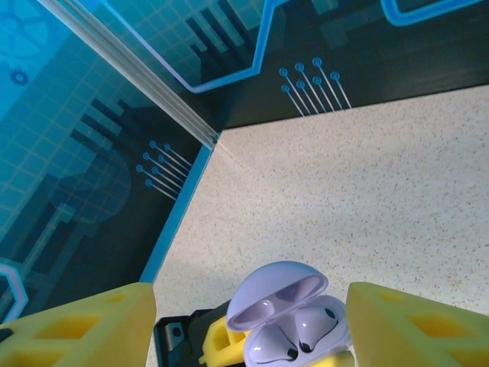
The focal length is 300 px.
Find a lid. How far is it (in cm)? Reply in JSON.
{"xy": [280, 286], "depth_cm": 12.0}
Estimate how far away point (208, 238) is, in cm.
65.9
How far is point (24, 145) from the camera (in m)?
0.57
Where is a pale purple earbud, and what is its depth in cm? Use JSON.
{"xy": [315, 321], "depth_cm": 11.8}
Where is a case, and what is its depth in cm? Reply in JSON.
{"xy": [267, 300], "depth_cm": 12.7}
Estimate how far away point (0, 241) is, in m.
0.55
